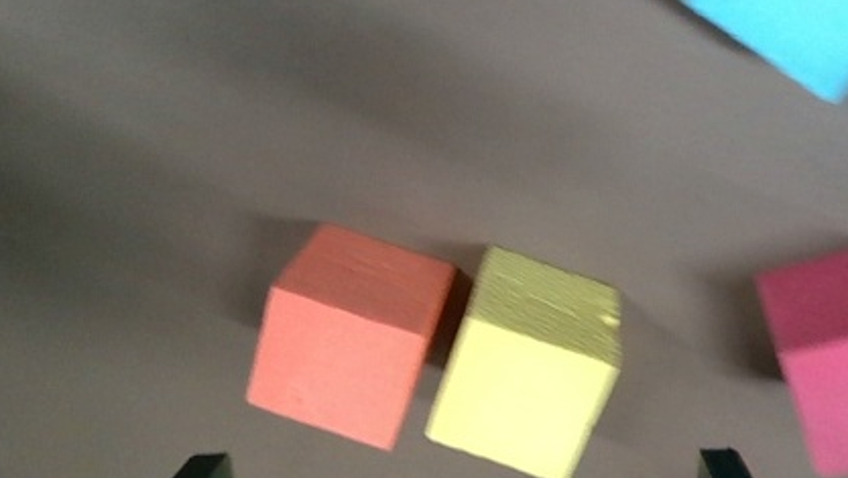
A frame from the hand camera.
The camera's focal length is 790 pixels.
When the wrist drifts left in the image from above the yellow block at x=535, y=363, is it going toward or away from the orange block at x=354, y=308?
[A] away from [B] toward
B
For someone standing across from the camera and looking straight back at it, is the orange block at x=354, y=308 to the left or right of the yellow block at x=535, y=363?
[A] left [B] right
B
